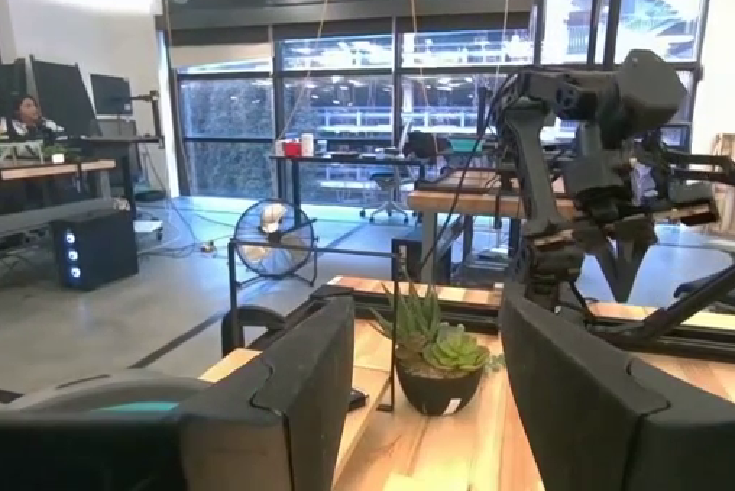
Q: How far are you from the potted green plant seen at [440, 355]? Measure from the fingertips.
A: The potted green plant seen at [440, 355] is 418 mm away.
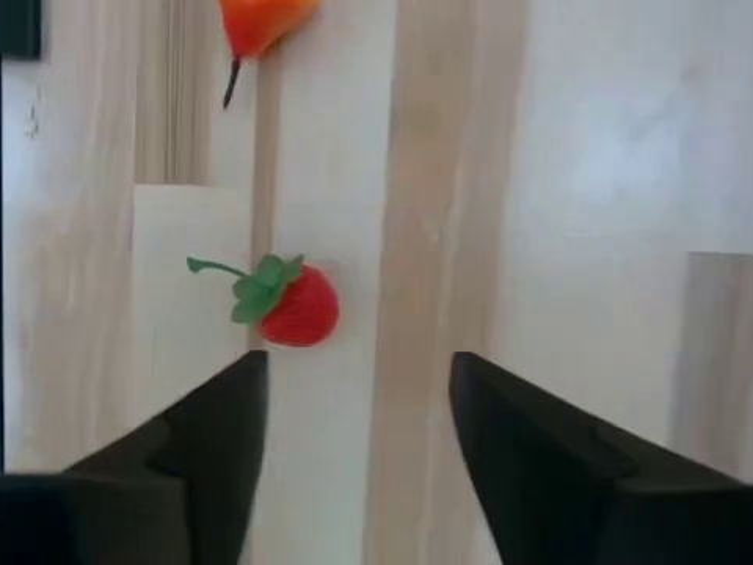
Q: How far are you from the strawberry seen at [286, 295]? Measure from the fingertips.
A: The strawberry seen at [286, 295] is 51 mm away.
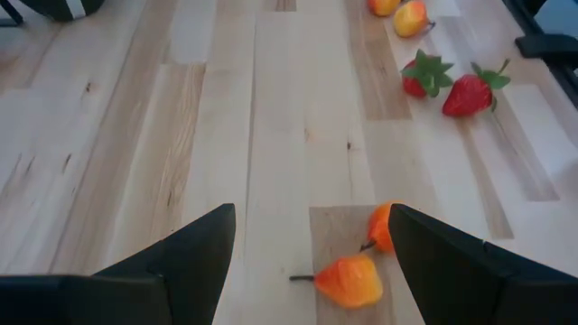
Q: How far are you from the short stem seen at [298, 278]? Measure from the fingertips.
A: The short stem seen at [298, 278] is 85 mm away.
